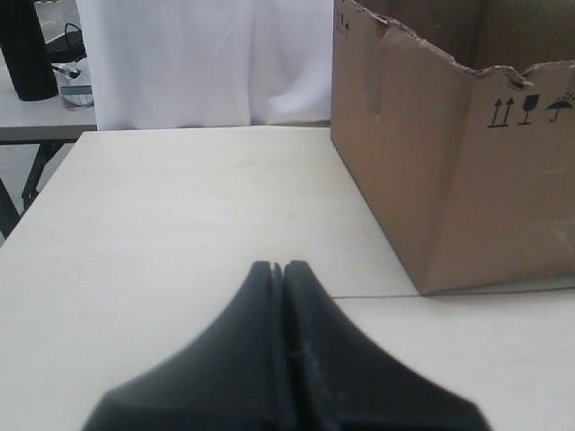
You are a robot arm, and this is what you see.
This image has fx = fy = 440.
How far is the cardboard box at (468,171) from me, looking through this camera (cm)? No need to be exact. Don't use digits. thirty centimetres
